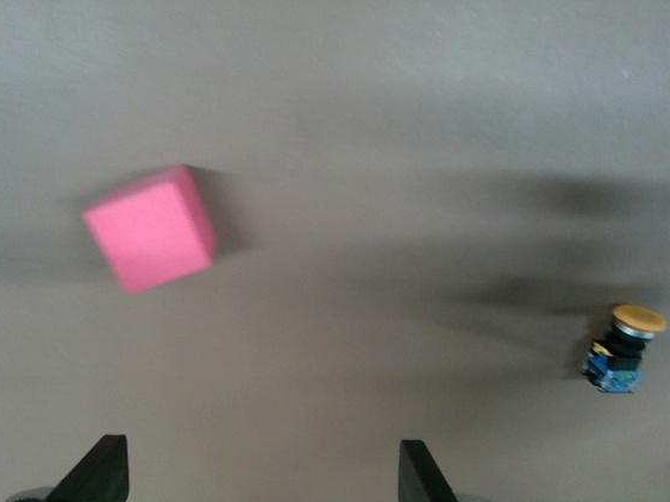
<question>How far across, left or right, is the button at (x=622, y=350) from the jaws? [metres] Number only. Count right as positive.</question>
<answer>0.299</answer>
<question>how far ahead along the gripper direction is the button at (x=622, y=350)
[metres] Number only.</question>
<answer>0.236</answer>
